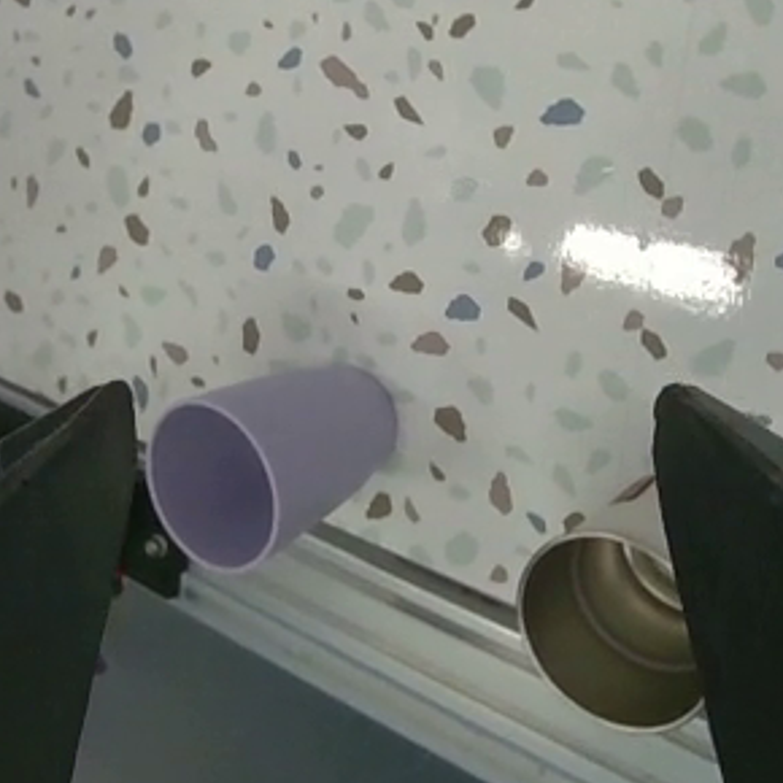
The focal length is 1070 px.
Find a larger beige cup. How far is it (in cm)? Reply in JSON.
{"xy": [600, 598], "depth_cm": 44.1}
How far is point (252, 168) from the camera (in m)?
0.548
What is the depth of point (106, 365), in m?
0.646
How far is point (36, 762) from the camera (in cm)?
10.9
